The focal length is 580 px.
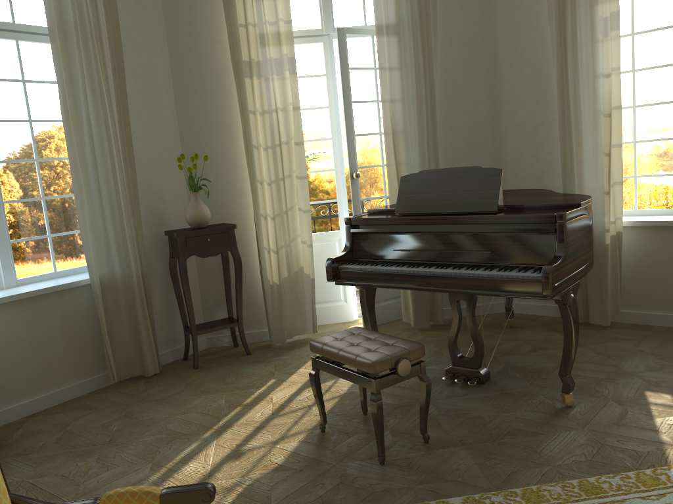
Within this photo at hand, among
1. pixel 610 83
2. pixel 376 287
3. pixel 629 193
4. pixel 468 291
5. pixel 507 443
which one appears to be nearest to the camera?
pixel 507 443

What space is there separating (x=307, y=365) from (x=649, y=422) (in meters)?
2.39

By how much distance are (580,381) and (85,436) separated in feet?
10.4

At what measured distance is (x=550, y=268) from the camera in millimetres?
2973

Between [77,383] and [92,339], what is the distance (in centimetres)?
33

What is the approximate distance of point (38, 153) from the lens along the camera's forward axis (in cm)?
441

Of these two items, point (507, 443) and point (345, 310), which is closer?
point (507, 443)

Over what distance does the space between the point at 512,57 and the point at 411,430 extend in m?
3.43

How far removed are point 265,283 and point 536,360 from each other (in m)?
2.32

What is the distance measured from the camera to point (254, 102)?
486cm

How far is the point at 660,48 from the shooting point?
15.3ft

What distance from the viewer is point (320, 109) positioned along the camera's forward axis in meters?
5.41

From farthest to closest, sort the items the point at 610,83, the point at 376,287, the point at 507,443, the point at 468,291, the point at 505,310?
the point at 505,310 → the point at 610,83 → the point at 376,287 → the point at 468,291 → the point at 507,443

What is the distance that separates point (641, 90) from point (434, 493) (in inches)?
151

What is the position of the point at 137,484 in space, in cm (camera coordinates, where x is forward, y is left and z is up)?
(299, 102, -120)

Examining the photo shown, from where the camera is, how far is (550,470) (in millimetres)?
2759

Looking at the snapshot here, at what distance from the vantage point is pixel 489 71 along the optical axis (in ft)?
17.1

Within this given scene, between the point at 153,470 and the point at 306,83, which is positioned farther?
the point at 306,83

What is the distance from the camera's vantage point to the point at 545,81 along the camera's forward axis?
16.2ft

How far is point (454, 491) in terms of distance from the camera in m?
2.67

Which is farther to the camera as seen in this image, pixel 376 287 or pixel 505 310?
pixel 505 310

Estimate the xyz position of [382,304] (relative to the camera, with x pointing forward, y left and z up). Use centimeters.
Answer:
(550, -43, -49)

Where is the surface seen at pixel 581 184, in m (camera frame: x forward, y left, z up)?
(4.78, -2.01, 0.55)
